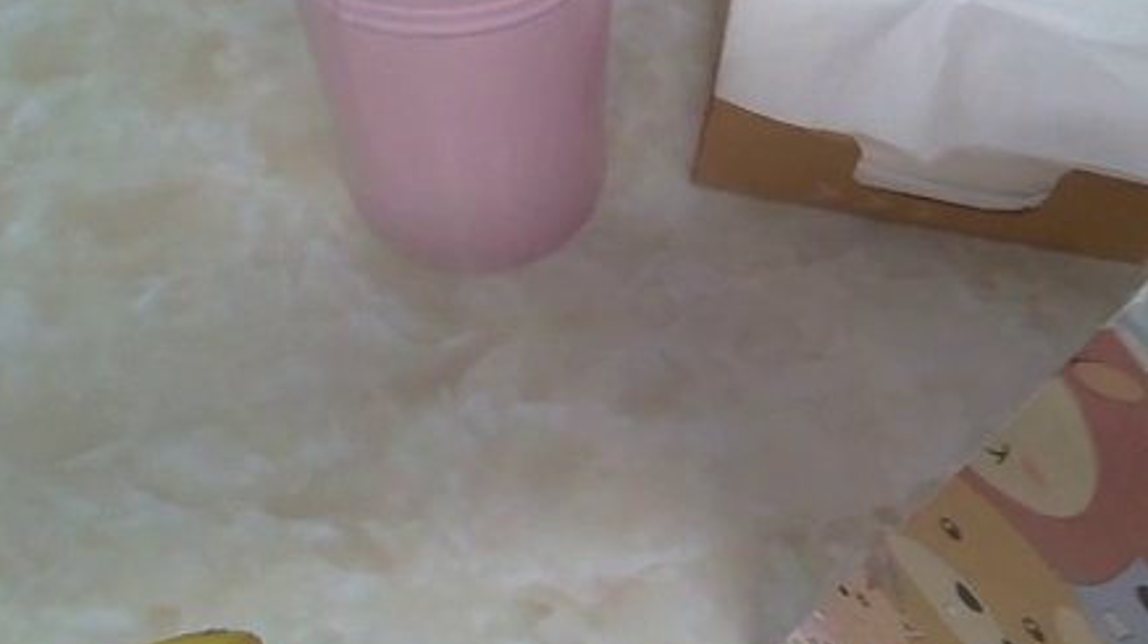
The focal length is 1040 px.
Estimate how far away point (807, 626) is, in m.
0.280
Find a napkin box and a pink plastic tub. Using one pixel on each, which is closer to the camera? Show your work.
Napkin box: at (1091, 214), depth ≈ 42.7 cm
Pink plastic tub: at (461, 80), depth ≈ 31.6 cm
Comparison: 31.6 < 42.7
Closer to the camera: pink plastic tub
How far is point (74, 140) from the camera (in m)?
0.420
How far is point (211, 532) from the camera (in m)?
0.355
